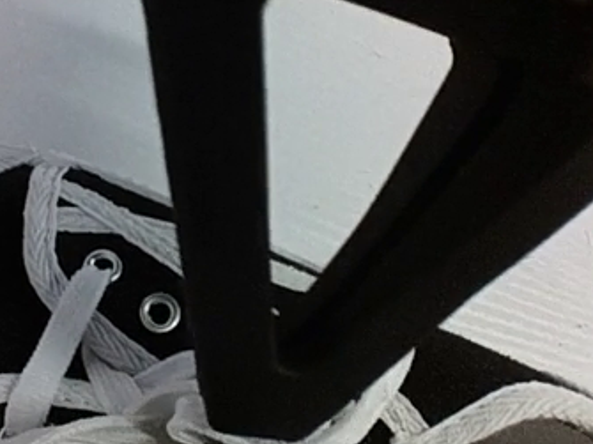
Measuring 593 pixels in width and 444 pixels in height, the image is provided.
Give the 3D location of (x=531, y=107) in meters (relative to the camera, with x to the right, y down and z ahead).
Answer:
(0.027, -0.012, 0.064)

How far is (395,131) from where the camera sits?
213mm

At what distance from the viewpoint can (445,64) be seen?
0.232m

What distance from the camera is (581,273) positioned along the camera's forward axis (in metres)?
0.216

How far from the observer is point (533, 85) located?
0.210 ft

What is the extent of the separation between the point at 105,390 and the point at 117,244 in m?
0.033

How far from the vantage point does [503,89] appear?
70mm

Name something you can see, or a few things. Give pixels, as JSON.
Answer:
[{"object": "white lace knot", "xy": [188, 421]}]

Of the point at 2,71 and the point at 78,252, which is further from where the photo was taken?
the point at 2,71

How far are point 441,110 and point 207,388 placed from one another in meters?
0.049

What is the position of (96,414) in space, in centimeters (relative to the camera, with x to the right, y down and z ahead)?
(-3.6, 3.7, 10.5)

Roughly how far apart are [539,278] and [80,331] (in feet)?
0.534

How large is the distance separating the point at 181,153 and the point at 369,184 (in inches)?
5.97

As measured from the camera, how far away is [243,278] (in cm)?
6.6

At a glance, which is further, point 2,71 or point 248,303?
point 2,71

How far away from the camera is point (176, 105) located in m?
0.051

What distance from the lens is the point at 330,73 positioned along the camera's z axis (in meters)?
0.214

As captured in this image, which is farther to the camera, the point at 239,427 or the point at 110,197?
the point at 110,197
